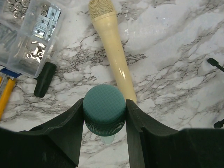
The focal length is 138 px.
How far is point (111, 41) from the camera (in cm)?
24.8
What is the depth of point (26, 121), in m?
0.307
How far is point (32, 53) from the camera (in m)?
0.262
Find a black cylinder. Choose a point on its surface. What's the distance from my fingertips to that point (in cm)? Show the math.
Where the fingertips would meet: pixel (106, 102), depth ~ 14.9 cm
Black cylinder: pixel (44, 79), depth ~ 26.6 cm
Forward = object depth - fingertip depth = 26.6 - 14.9 = 11.7 cm
Right of the fingertips ~ -12.6 cm
Down from the fingertips ~ -3.0 cm
Total distance = sqrt(forward**2 + right**2 + down**2) = sqrt(11.7**2 + (-12.6)**2 + (-3.0)**2) = 17.5 cm
